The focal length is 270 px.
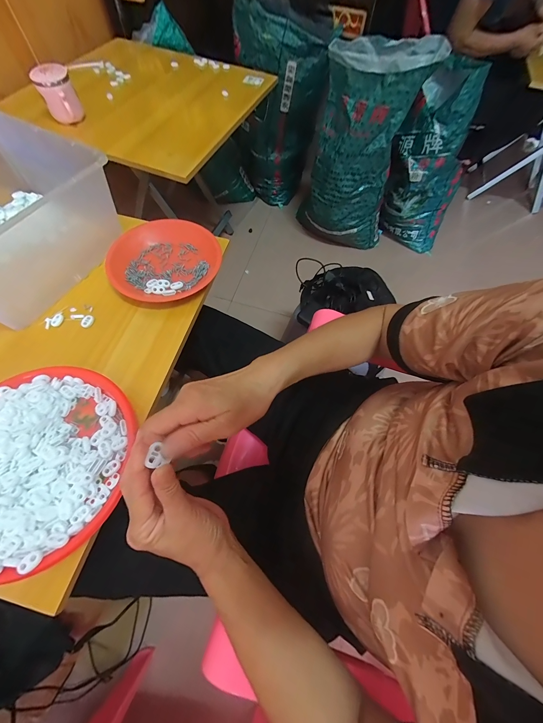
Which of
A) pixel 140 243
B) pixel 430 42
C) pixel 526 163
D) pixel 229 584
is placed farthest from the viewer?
pixel 526 163

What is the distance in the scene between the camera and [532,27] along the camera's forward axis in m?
0.730

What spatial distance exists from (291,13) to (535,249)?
1378mm

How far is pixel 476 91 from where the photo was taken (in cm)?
74.5

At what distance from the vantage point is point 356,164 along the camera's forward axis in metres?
0.883

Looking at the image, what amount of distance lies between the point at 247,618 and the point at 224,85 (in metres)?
1.262

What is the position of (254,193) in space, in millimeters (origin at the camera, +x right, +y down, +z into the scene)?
(-77, -786, 1267)

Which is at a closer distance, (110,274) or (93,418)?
(93,418)

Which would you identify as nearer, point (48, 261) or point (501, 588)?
point (501, 588)

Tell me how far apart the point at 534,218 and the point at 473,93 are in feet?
2.467

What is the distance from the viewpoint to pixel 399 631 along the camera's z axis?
0.740 ft

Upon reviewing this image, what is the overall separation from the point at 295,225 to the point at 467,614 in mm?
1303

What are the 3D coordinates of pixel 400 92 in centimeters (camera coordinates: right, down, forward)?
(33.4, -69.9, 70.4)

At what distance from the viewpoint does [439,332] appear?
0.897ft

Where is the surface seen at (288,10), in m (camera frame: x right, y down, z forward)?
(0.048, -1.006, 0.775)

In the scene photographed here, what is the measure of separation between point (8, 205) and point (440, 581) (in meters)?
0.821

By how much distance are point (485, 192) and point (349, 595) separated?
1585 mm

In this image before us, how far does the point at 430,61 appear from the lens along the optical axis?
2.202ft

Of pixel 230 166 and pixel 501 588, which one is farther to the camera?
pixel 230 166

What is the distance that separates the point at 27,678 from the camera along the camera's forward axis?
0.433m

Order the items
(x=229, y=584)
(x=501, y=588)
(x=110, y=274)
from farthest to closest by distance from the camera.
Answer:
(x=110, y=274)
(x=229, y=584)
(x=501, y=588)

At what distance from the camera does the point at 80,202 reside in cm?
48.3

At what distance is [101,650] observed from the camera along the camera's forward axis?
628 mm
